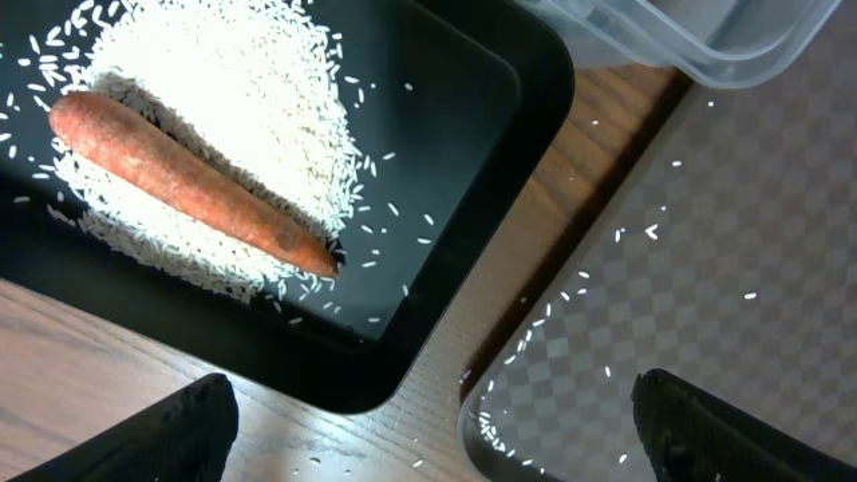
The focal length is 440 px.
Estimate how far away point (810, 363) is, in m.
0.26
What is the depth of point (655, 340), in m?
0.25
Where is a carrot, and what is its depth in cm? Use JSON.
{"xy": [102, 129], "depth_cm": 16.8}
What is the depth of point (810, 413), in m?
0.27
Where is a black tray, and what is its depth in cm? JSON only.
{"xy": [469, 127], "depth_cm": 20.5}
